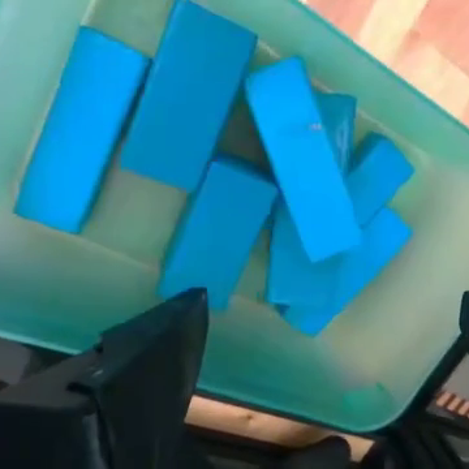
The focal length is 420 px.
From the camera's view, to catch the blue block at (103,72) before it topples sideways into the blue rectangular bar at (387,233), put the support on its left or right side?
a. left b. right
b
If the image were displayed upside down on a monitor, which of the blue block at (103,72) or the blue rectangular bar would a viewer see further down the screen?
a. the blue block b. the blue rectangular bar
a
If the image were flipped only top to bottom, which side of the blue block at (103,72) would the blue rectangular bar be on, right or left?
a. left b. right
b
